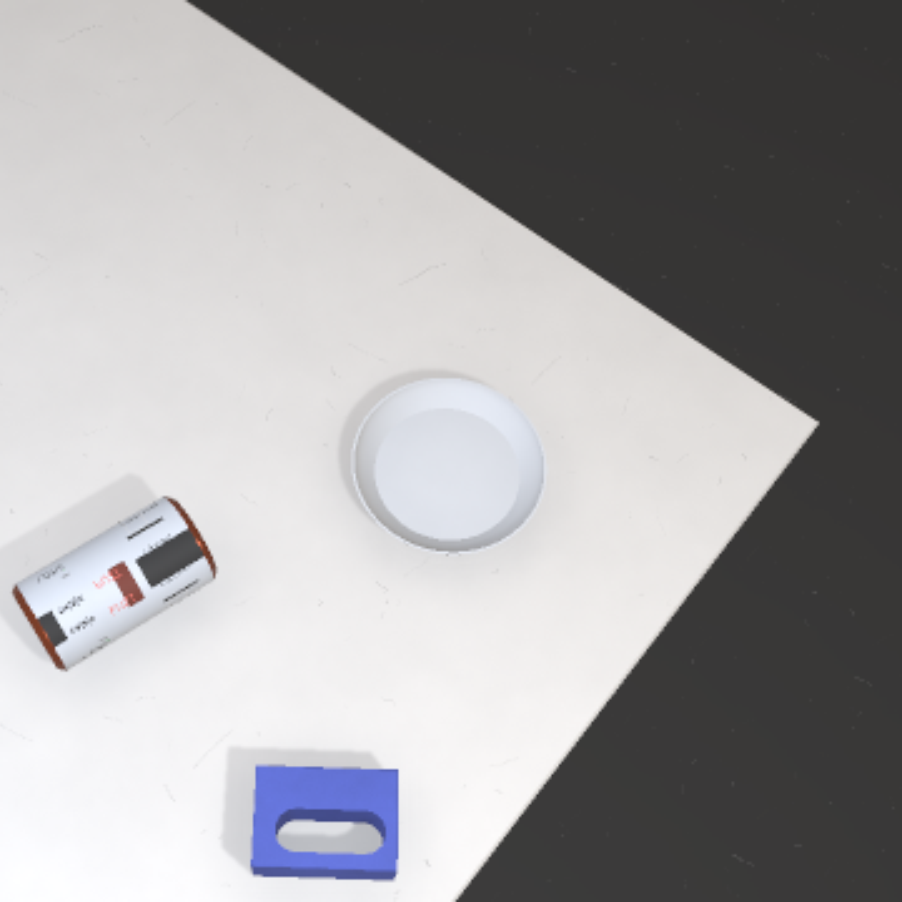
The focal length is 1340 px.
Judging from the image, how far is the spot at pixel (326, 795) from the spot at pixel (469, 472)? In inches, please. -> 10.2
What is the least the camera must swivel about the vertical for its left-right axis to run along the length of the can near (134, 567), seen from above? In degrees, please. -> 36
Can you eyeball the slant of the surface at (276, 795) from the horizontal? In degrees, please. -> 1
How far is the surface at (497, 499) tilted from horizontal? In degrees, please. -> 1
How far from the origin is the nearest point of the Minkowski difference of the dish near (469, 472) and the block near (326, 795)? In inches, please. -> 6.1
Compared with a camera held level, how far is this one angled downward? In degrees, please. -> 63
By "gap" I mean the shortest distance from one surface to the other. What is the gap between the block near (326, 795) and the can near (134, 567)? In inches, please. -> 4.8
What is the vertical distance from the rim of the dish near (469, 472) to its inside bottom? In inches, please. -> 0.6
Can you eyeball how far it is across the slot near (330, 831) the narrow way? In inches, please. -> 1.0
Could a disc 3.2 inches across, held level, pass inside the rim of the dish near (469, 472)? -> yes
